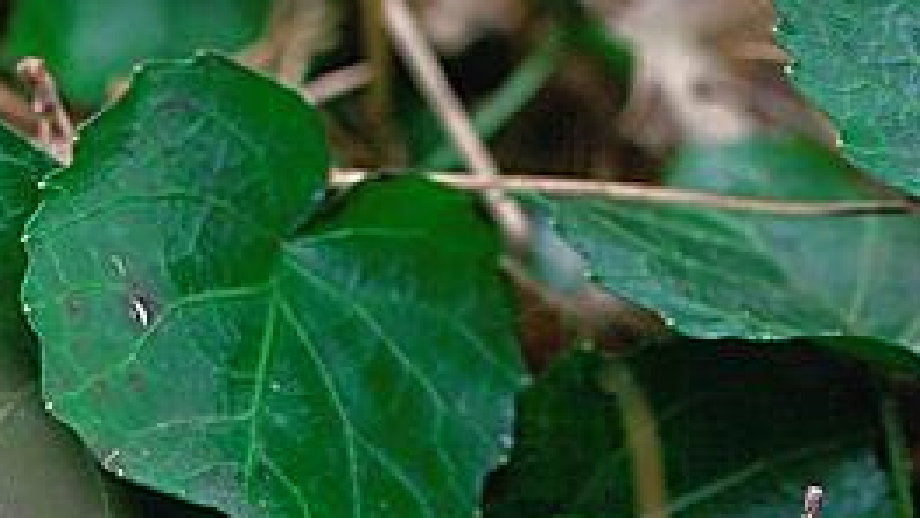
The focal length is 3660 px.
How far is the green leaf seen at (799,264) from where the picture was taken? I need it in millimeters. Answer: Approximately 326 mm
Tell me how far into the scene the thin branch seen at (659,190) sits, measured from the camera. I need it in millimeters. Answer: Approximately 329 mm
Please report the distance between the lens and the spot at pixel (540,393). I need it in millimeters. Answer: Approximately 311 mm
